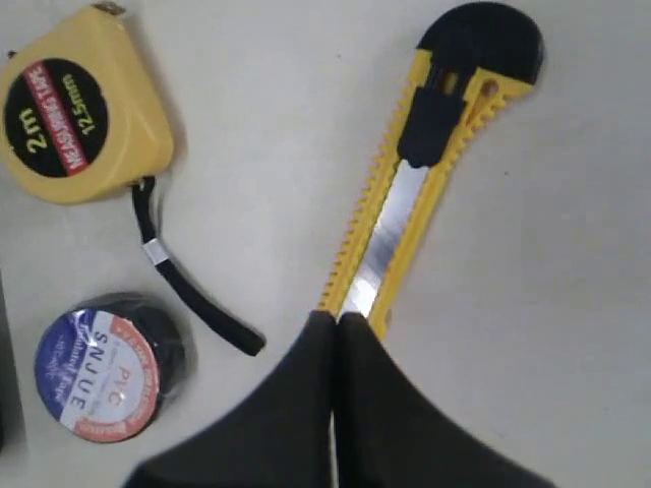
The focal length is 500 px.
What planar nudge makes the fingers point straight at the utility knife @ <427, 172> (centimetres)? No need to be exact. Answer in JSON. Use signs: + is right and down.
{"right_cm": 3, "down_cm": -3}
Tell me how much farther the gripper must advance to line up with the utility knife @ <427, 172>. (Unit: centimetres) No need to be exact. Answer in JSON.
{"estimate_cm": 6}
